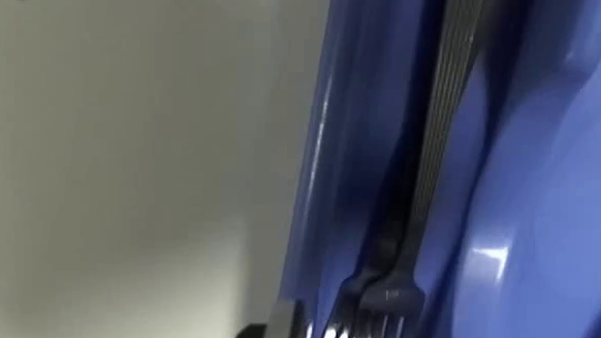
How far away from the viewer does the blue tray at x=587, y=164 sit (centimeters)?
26 cm

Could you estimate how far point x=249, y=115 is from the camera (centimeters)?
27 cm

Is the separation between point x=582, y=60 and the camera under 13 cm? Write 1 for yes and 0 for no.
0

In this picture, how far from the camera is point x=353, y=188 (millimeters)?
254 mm

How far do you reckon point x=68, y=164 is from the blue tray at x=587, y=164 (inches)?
8 in

